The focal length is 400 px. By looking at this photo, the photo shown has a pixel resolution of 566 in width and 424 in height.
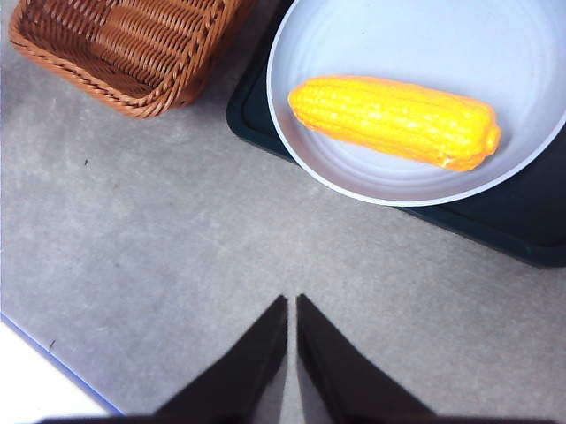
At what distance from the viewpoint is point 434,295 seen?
254mm

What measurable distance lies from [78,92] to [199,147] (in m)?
0.150

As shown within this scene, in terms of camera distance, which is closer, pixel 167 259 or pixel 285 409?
pixel 285 409

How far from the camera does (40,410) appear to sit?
31.7 cm

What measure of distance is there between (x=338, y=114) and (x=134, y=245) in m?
0.194

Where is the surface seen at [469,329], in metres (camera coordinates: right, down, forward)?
(0.109, 0.073, 0.245)

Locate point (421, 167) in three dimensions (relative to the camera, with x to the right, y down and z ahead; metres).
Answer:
(0.088, -0.029, 0.269)

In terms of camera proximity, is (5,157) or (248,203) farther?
(5,157)

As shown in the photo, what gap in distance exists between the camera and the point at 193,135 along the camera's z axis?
333 millimetres

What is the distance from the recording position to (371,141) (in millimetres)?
257

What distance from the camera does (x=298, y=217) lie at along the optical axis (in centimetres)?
29.2

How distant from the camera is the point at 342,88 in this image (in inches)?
10.17

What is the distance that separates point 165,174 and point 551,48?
0.289m

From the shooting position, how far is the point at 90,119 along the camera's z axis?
37.0 centimetres

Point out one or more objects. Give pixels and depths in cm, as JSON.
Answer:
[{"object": "plate", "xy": [354, 169], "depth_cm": 28.2}]

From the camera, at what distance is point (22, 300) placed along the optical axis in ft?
1.140

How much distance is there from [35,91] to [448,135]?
39.1 cm

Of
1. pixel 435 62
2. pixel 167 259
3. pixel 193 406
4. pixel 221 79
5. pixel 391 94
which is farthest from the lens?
pixel 221 79
